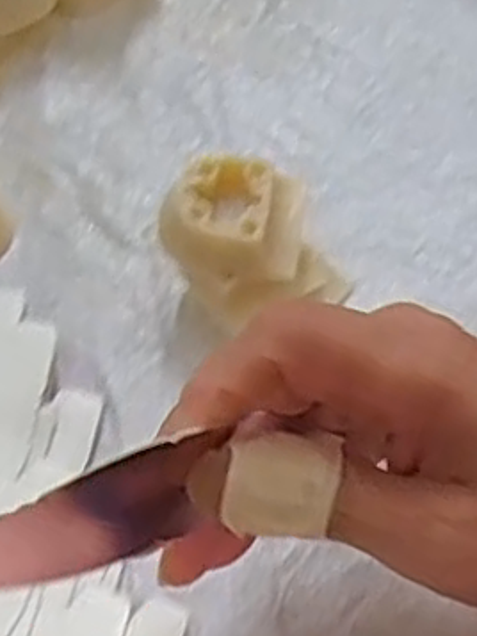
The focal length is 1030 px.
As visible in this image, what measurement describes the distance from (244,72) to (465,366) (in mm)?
233

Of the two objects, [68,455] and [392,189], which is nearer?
[68,455]

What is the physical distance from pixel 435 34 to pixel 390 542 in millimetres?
264

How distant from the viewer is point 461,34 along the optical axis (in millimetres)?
422

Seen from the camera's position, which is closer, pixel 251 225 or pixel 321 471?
pixel 321 471

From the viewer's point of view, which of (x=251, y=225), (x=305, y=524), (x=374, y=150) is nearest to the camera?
(x=305, y=524)

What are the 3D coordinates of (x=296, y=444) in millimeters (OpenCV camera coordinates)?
(13, 28, 227)

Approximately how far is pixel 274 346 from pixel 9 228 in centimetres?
19.3

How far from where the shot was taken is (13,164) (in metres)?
0.395

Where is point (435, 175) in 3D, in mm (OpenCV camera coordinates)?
(73, -53, 384)

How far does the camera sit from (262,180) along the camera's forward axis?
325 millimetres

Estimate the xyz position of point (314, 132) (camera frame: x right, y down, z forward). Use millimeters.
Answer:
(29, -71, 397)

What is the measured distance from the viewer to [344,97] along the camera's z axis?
40.6cm

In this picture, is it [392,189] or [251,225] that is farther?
[392,189]

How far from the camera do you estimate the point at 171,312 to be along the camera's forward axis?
13.96 inches

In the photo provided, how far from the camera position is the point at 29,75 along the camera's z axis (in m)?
0.422

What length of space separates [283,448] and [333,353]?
1.10 inches

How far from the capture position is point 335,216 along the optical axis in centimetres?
37.5

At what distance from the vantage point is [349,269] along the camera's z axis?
0.364 metres

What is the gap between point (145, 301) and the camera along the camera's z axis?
0.356 metres

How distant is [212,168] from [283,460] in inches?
5.12

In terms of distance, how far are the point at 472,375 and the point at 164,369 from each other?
147 mm

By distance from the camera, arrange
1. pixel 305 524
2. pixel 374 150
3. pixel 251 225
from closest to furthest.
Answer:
pixel 305 524
pixel 251 225
pixel 374 150
